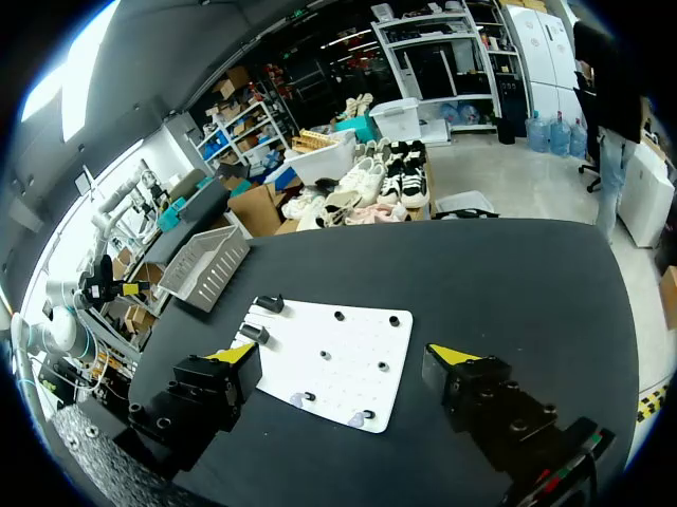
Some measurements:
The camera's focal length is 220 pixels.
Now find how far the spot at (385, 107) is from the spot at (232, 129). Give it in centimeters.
About 332.0 cm apart.
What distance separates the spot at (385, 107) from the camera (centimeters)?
Somewhere near 120.3 cm.
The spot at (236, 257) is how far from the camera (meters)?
The spot at (236, 257) sits about 0.546 m away.
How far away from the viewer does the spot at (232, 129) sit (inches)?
Depth: 123.5 in.
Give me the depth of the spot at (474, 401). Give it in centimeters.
It's roughly 5.3 cm from the lens.
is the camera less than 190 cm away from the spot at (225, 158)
No
